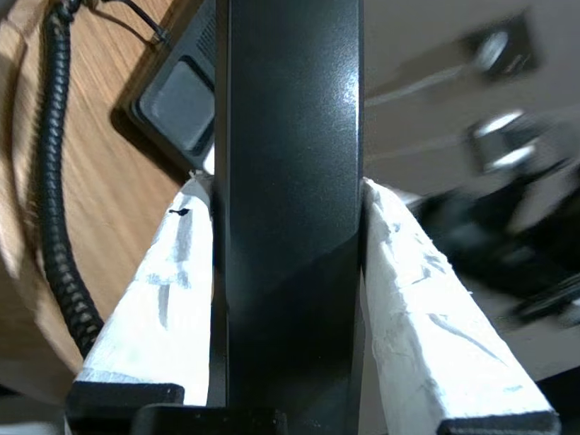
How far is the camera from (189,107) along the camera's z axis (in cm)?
31.7

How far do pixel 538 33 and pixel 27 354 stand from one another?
74.9 centimetres

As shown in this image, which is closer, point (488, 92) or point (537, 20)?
point (537, 20)

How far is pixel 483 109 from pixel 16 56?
861 millimetres

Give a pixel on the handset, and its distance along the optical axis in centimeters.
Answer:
(287, 131), 12.1 centimeters

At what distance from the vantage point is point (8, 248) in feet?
0.747

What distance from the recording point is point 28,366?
27.6 cm

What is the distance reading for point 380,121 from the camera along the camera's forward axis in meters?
0.963

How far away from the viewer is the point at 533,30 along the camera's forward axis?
683 mm

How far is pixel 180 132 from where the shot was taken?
1.025 ft

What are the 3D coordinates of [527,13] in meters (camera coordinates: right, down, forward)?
(0.313, -0.272, 0.644)

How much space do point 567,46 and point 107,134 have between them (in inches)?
27.93

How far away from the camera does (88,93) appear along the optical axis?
0.291 m

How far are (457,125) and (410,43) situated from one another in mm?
342

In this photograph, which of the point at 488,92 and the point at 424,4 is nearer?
the point at 424,4

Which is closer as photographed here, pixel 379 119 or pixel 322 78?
pixel 322 78

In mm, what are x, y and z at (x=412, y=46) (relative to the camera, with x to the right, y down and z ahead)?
(180, -254, 704)

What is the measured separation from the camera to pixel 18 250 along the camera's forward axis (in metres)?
0.233
